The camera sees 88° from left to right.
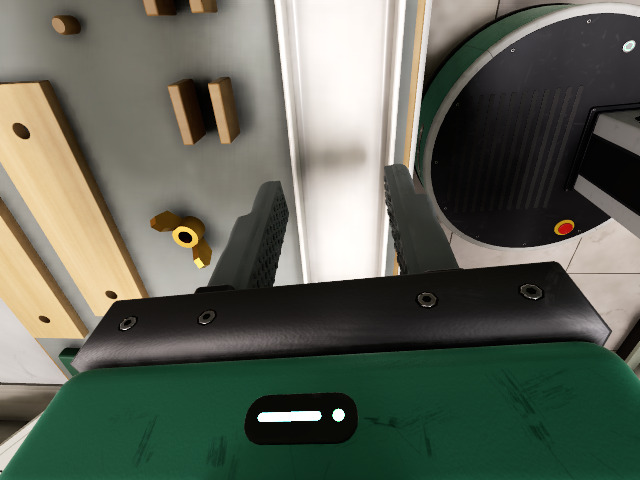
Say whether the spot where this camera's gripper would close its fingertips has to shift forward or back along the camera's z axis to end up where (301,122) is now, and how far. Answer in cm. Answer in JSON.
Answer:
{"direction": "forward", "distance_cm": 2.0}

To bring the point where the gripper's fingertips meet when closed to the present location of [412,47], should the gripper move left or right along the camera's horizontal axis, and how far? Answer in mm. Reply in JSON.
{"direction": "right", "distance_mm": 39}

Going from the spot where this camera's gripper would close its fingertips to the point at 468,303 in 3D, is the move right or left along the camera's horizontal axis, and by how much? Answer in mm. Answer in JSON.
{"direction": "right", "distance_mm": 24}

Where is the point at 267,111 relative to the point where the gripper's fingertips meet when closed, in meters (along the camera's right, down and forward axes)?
(-0.036, -0.048, 0.022)

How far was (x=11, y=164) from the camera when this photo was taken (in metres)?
0.205

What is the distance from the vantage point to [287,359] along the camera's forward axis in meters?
0.066

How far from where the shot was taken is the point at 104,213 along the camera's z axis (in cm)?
22.4

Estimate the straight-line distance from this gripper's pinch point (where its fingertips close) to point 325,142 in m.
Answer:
0.041

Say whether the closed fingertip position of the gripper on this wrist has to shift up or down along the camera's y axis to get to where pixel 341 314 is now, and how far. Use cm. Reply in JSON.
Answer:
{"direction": "down", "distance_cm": 4.0}

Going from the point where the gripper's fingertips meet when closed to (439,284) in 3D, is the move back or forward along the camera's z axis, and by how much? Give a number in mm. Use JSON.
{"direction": "back", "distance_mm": 89}

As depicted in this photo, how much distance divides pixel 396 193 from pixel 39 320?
0.329 m

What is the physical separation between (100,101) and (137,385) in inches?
7.29

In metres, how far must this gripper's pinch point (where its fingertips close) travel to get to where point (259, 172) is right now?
0.065

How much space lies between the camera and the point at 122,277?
0.832 feet

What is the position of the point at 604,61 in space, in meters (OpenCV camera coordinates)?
(0.570, -0.357, 0.663)

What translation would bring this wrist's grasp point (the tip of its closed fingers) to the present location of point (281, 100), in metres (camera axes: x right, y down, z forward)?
(-0.028, -0.052, 0.019)

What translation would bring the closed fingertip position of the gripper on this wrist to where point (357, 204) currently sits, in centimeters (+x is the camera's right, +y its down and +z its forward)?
(1.7, 0.2, 4.7)

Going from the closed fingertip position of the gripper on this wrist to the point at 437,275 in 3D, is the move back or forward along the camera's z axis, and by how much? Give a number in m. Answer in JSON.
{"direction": "back", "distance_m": 0.087}

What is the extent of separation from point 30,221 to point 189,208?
0.399 feet

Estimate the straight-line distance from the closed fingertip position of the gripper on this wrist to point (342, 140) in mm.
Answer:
41
